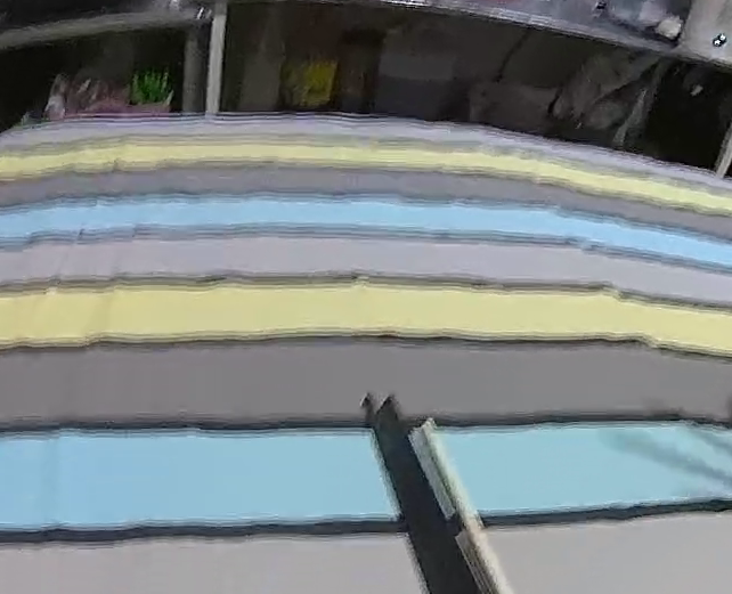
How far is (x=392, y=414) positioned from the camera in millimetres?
279

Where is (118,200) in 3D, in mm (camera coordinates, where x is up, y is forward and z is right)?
(69, 432, -161)

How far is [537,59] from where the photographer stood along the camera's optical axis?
153.9 cm

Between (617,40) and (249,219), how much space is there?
97.7 centimetres

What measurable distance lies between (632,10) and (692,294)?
3.972 ft

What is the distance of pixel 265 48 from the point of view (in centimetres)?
141.3

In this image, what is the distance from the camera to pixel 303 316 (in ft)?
1.091

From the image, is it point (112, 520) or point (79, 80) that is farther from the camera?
point (79, 80)

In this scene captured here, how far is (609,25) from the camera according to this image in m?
1.268

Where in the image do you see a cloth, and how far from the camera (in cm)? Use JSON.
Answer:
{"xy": [227, 489], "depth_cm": 24.2}

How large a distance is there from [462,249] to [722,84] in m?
1.360

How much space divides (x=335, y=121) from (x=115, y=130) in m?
0.182

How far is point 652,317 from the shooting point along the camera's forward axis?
0.361m

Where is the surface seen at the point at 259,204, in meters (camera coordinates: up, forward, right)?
(0.059, 0.432, -0.067)

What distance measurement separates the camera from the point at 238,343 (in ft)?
1.023

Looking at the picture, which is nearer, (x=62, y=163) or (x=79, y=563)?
(x=79, y=563)

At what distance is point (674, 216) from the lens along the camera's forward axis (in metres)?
0.495
